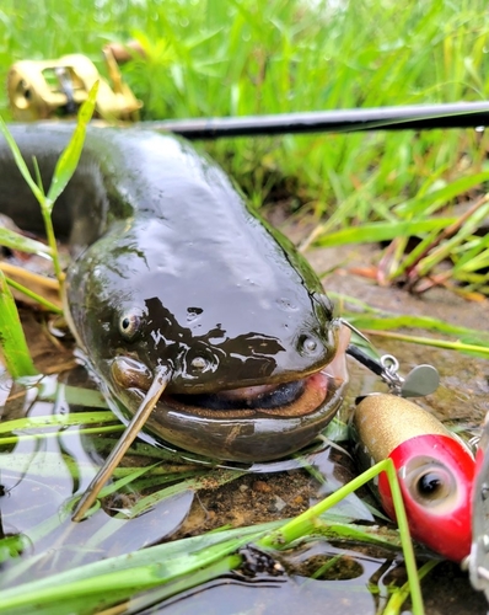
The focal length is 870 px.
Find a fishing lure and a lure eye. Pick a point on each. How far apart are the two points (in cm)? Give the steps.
Fishing lure: pixel (419, 470), depth ≈ 24.1 cm
Lure eye: pixel (430, 484), depth ≈ 23.7 cm
Offset across the image ≈ 0.4 cm
Depth offset = 24.1 − 23.7 = 0.4 cm
Distance = √(offset across the image² + depth offset²) = √(0.4² + 0.4²) = 0.6 cm
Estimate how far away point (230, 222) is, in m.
0.304
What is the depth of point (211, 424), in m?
0.260
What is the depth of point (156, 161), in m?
0.354
